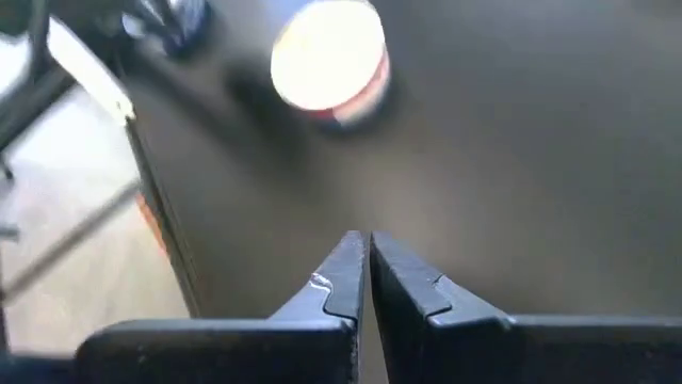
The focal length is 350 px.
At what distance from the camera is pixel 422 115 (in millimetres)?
259

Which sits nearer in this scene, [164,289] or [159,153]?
[159,153]

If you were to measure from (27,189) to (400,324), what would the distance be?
8.226ft

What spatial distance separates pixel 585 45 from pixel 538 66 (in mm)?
31

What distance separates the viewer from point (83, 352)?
1.35 inches

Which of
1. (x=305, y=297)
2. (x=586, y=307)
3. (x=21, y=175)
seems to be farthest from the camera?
(x=21, y=175)

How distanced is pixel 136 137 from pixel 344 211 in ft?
0.87

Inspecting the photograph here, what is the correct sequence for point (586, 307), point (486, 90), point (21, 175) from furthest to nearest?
point (21, 175)
point (486, 90)
point (586, 307)

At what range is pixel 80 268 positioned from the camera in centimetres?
154.9

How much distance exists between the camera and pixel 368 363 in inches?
8.72

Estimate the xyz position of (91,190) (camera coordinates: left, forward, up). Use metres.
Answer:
(1.214, 1.688, -0.001)

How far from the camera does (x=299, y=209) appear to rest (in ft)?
0.90

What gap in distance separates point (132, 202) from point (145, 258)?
0.29 metres

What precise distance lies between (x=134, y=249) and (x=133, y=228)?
9.4cm

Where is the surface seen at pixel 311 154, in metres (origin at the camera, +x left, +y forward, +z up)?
(0.022, 0.285, 0.030)

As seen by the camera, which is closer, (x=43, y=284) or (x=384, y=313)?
(x=384, y=313)

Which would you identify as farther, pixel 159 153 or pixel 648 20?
pixel 159 153

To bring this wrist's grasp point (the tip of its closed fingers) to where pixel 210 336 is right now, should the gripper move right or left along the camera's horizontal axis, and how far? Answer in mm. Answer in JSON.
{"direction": "left", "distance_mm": 23}

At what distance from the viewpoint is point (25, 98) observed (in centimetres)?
45.9

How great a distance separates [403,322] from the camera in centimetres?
7.0

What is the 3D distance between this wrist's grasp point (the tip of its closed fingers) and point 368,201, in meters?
0.15

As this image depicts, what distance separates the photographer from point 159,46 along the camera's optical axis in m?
0.41

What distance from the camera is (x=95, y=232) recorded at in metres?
1.58

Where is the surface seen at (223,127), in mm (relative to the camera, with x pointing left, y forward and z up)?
(110, 331, 60)

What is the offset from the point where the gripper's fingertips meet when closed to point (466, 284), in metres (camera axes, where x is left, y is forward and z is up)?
(-0.069, 0.106, -0.040)

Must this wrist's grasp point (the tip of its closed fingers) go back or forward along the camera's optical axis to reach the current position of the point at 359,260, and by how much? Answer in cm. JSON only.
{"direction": "back", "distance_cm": 2.6}

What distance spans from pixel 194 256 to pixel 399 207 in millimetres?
181
